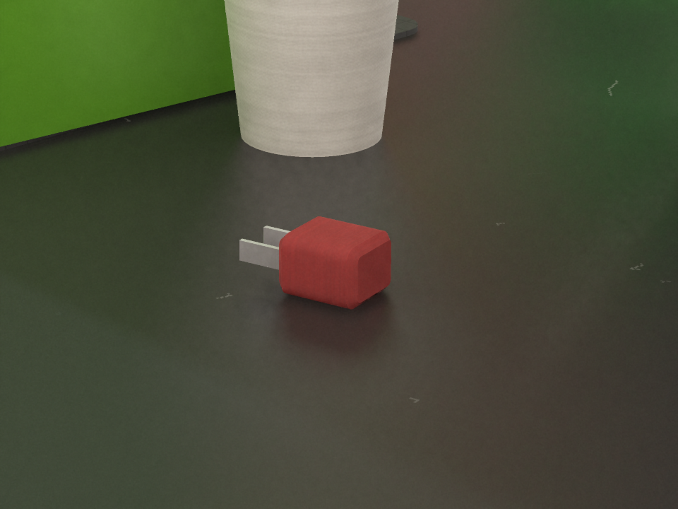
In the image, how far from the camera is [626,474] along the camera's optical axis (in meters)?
0.61

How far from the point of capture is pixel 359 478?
0.61 m

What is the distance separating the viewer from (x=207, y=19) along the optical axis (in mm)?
876

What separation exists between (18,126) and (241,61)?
0.08 meters

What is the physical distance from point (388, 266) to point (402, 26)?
269mm

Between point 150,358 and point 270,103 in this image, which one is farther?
point 270,103

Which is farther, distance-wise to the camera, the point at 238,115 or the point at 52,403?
the point at 238,115

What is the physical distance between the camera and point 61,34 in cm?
83.7

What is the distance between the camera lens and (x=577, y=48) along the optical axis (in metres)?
0.95

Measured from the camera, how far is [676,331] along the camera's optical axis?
2.284ft

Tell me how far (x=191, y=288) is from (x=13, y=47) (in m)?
0.14

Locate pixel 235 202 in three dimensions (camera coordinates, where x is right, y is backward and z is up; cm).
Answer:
(-3.3, -79.1, 1.6)

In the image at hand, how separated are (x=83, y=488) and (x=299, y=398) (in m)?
0.07

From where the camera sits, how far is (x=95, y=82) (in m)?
0.85

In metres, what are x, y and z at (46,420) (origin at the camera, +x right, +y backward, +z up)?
(-0.075, -0.640, -0.042)

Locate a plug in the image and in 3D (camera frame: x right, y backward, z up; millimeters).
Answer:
(325, 260), at (-4, -705, -2)

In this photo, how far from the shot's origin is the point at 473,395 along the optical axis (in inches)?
25.80

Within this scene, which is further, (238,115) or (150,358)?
(238,115)
